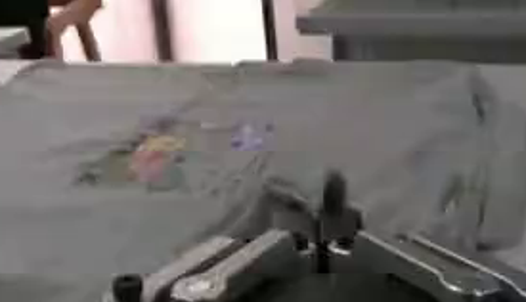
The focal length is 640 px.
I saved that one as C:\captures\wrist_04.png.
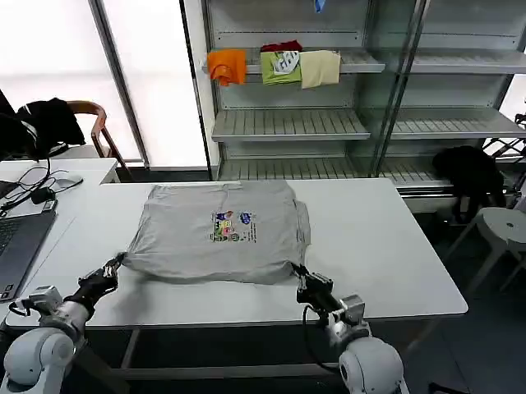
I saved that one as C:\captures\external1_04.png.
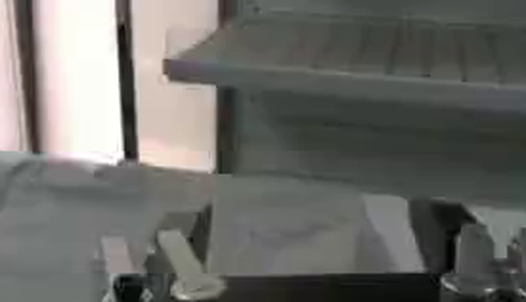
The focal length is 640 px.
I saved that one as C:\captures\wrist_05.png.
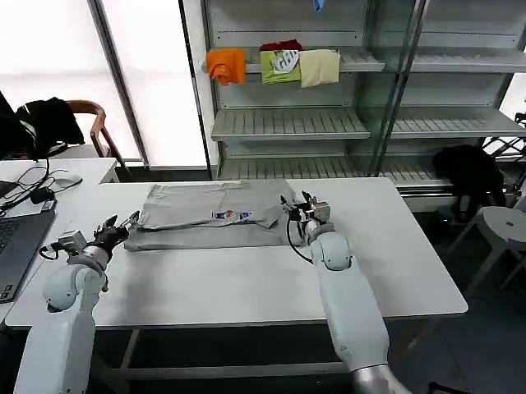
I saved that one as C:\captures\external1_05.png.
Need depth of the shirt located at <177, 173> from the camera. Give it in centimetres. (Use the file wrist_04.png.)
That's 47 centimetres.

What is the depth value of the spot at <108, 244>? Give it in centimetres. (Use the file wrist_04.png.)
It's about 39 centimetres away.

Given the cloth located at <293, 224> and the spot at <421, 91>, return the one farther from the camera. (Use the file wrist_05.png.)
The spot at <421, 91> sits farther back.

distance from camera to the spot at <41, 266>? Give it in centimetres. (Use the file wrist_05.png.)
I'd say 37 centimetres.

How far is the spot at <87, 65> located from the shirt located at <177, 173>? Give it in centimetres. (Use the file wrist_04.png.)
roughly 38 centimetres

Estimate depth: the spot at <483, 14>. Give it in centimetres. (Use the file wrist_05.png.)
I'd say 122 centimetres.

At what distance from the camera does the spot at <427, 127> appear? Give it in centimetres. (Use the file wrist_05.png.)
Estimated at 129 centimetres.

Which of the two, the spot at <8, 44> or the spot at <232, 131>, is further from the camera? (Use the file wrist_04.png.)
The spot at <8, 44> is more distant.

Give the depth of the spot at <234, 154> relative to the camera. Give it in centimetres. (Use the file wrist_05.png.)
It's 144 centimetres away.

